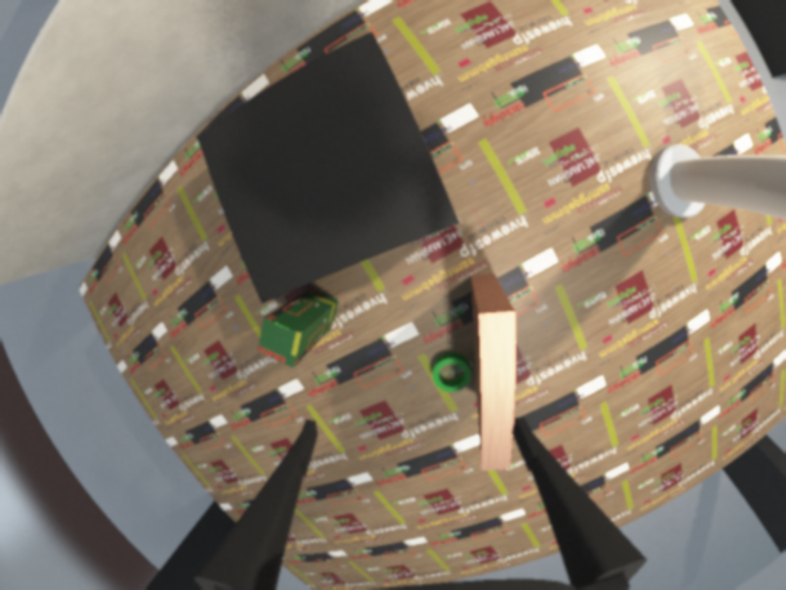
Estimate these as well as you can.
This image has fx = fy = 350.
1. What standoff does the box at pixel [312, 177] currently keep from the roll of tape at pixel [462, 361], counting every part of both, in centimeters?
14.8 cm
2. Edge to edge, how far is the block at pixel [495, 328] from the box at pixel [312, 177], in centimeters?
6.5 cm
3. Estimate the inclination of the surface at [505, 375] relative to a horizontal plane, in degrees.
0°
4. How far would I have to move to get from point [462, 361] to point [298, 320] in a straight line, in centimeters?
19.7 cm
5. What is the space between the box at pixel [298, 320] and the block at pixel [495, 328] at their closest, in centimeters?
16.2 cm
